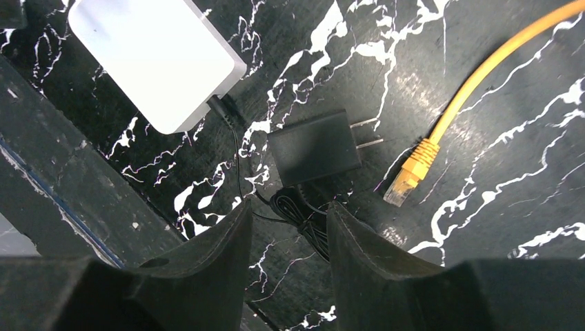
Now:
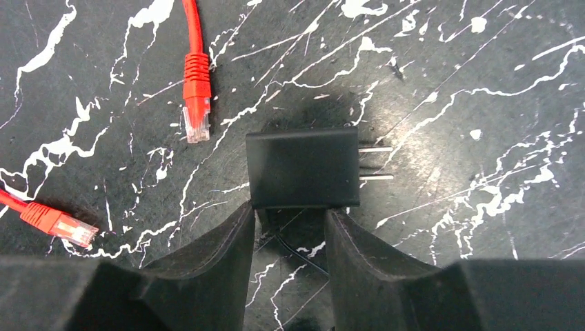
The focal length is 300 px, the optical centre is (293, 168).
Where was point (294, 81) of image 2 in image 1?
out of view
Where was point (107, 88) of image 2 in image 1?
out of view
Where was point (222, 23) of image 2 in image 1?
out of view
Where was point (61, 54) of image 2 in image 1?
out of view
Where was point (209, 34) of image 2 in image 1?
out of view
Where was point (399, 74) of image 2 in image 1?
out of view
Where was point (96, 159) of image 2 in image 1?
out of view
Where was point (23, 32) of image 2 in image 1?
out of view
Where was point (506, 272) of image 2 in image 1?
on the gripper
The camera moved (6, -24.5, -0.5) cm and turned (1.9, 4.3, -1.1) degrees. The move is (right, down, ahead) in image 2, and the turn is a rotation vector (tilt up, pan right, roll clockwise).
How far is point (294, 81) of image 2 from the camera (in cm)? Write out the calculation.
In image 1: out of view, so can't triangulate
Depth ≈ 14.8 cm
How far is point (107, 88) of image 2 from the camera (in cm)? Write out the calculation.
In image 1: out of view, so can't triangulate
Depth ≈ 16.2 cm
